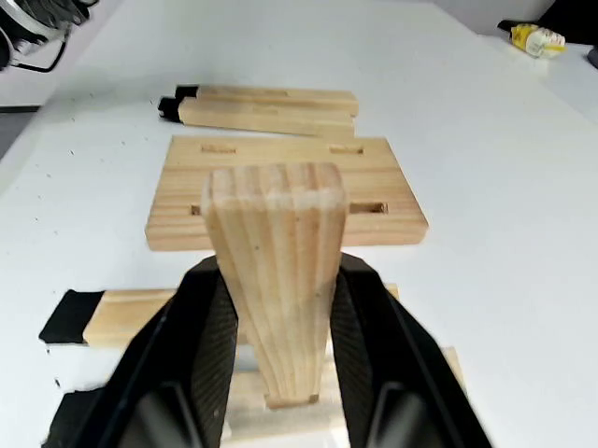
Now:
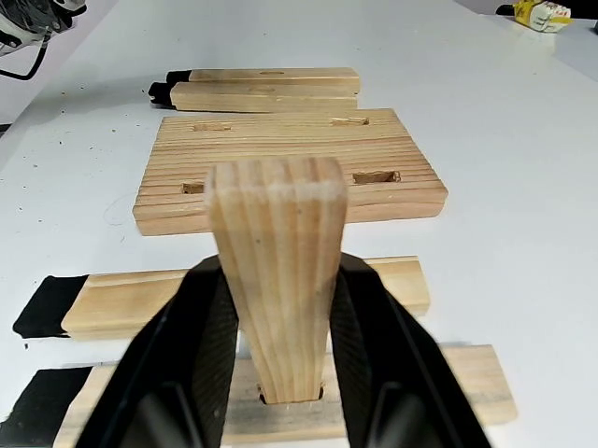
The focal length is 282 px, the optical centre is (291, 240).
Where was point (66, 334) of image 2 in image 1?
[87, 344]
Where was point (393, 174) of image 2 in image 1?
[382, 205]
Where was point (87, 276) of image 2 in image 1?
[104, 292]
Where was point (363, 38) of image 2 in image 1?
[365, 57]
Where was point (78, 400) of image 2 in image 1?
hidden
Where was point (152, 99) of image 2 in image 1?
[161, 114]
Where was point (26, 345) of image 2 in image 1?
[48, 352]
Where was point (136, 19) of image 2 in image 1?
[144, 20]
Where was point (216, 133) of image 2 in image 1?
[222, 154]
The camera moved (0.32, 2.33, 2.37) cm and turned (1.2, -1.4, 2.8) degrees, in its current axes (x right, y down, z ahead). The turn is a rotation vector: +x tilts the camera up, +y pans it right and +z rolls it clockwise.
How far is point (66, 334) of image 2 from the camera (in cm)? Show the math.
Match in image 1: (87, 344)
Lens distortion: small
Without the rotation = (87, 344) rotated by (-1.2, 1.4, -2.8) degrees = (101, 359)
Disparity in x = 101 - 66 = 35 px
Pixels from centre = 101 - 291 = -190 px
Depth = (focal length × move right - pixels from centre × move ahead) / disparity = (282 × 0.32 - (-190) × 2.37) / 35 = (90.24 - (-450.3)) / 35 = 540.54 / 35 = 15.4 cm
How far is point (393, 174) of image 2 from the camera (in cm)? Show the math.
Match in image 1: (382, 205)
Lens distortion: small
Without the rotation = (382, 205) rotated by (-1.2, 1.4, -2.8) degrees = (388, 206)
Disparity in y = 206 - 174 = 32 px
Pixels from centre = 206 - 240 = -34 px
Depth = (focal length × move down - pixels from centre × move ahead) / disparity = (282 × 2.33 - (-34) × 2.37) / 32 = (657.06 - (-80.58)) / 32 = 737.64 / 32 = 23.1 cm
